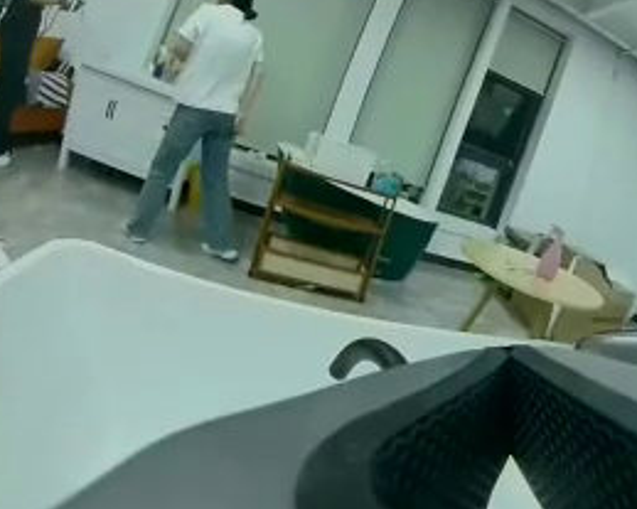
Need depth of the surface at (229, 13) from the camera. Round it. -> about 178 cm
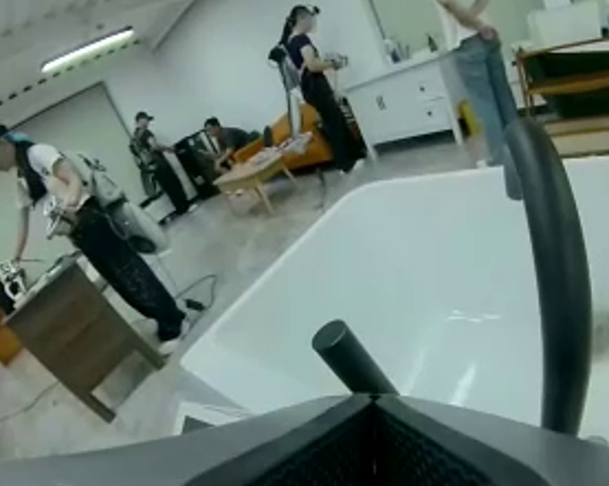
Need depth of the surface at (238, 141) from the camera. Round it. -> about 455 cm
